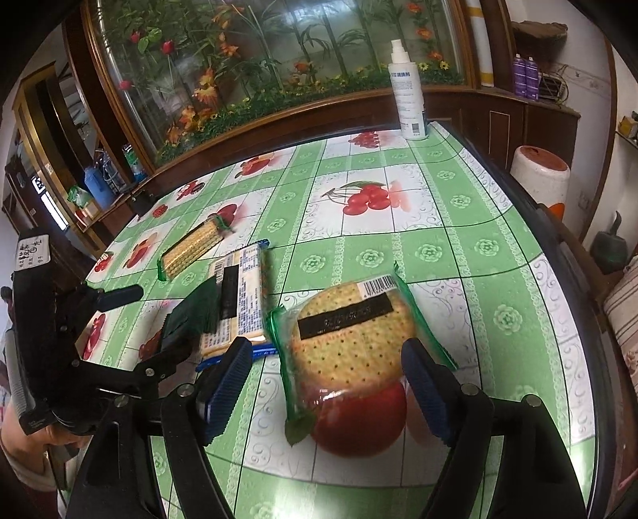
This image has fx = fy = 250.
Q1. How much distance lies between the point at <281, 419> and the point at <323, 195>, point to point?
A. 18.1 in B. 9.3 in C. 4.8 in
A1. B. 9.3 in

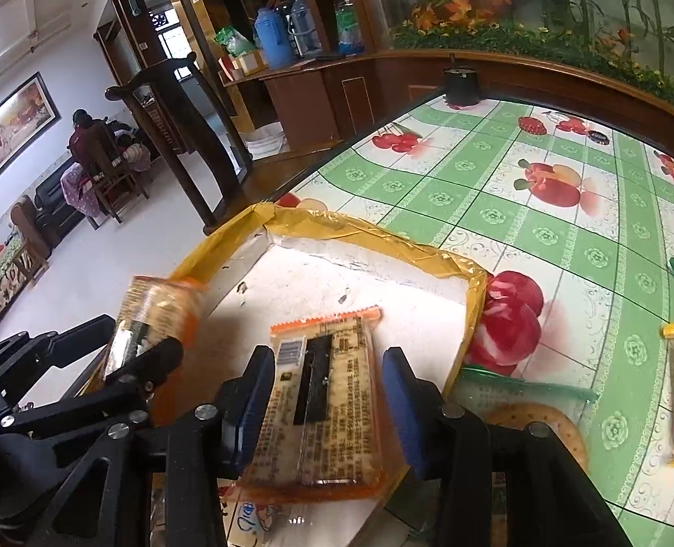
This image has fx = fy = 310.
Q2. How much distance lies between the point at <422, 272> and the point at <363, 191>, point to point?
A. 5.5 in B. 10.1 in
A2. A. 5.5 in

